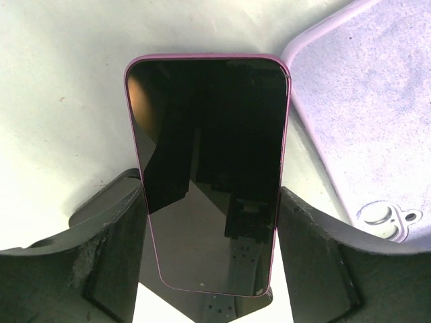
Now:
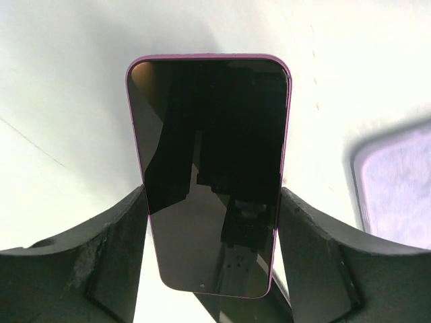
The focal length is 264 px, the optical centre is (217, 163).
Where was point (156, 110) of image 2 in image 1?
moved
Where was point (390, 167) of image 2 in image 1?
[342, 71]
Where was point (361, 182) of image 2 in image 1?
[302, 102]
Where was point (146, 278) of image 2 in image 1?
hidden
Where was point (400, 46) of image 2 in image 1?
out of view
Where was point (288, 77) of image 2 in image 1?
moved
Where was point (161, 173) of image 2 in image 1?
moved
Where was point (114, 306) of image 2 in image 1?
on the gripper
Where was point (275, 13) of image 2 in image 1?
out of view
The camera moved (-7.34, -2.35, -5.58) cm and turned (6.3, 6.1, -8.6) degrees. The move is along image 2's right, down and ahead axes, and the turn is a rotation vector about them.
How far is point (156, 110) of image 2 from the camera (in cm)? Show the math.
Same point in image 1: it moved, so can't triangulate
Depth by eye: about 12.0 cm
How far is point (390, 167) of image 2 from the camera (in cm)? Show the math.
Same point in image 1: (342, 71)
Lens distortion: small
Without the rotation = (342, 71) rotated by (-6.3, -6.1, 8.6) degrees = (316, 122)
Disparity in x = 316 - 390 = -74 px
Pixels from centre = 316 - 217 = 99 px
Depth = (focal length * move right - pixels from centre * move ahead) / disparity = (264 * (-7.34) - 99 * (-5.58)) / (-74) = (-1937.76 - (-552.42)) / (-74) = -1385.34 / (-74) = 18.7 cm
